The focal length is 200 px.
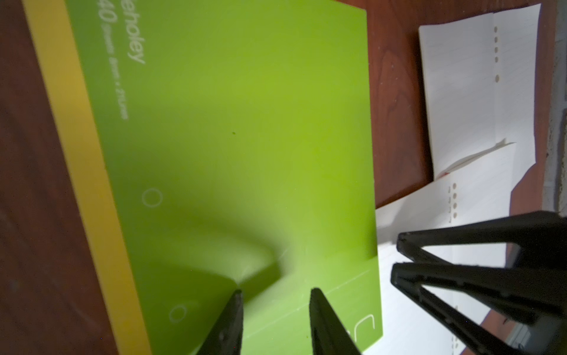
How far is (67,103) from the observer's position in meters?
0.07

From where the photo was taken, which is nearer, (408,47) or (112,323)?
(112,323)

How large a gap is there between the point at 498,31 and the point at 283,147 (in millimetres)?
295

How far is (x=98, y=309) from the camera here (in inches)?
2.97

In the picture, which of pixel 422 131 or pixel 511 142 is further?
pixel 511 142

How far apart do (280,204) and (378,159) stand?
83 millimetres

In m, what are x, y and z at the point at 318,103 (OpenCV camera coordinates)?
(0.022, -0.041, 0.113)

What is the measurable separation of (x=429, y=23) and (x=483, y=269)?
171 mm

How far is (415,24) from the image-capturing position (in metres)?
0.15

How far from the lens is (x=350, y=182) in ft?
0.42

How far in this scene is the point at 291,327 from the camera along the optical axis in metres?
0.12

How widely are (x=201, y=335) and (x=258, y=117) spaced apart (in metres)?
0.10

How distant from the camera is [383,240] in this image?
0.15m

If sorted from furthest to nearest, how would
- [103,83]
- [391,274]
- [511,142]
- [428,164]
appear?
[511,142]
[428,164]
[391,274]
[103,83]

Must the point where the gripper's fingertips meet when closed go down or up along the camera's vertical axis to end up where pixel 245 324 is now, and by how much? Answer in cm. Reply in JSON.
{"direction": "down", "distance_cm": 1.9}

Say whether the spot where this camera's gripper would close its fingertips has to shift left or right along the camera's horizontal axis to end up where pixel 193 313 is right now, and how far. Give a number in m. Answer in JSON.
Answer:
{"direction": "left", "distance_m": 0.040}

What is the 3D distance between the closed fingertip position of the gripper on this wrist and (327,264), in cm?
4.2

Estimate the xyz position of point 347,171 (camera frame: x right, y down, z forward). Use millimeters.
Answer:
(43, -5, 127)

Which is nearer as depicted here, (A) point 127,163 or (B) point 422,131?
(A) point 127,163

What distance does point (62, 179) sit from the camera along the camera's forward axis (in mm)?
68

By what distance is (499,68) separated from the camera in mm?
226

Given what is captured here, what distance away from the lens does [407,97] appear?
15.3 centimetres

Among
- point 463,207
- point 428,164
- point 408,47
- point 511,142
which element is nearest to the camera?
point 408,47

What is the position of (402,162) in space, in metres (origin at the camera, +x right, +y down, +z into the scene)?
(0.096, -0.013, 0.156)

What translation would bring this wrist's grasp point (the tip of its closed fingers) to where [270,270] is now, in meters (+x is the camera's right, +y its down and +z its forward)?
(-0.005, -0.005, 0.012)

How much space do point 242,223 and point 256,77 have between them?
67mm

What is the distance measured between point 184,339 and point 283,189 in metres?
0.08
